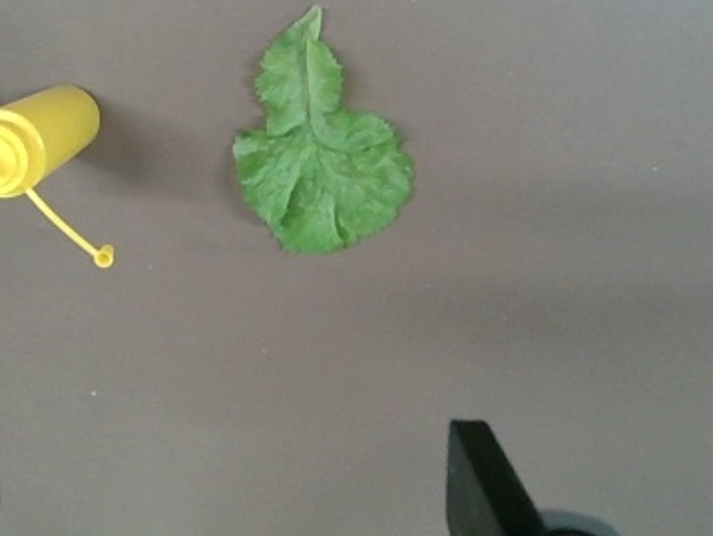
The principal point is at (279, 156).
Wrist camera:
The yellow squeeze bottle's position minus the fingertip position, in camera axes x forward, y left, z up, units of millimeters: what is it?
(229, 127, 66)
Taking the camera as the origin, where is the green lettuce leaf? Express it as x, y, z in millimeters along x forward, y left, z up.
(543, -32, -12)
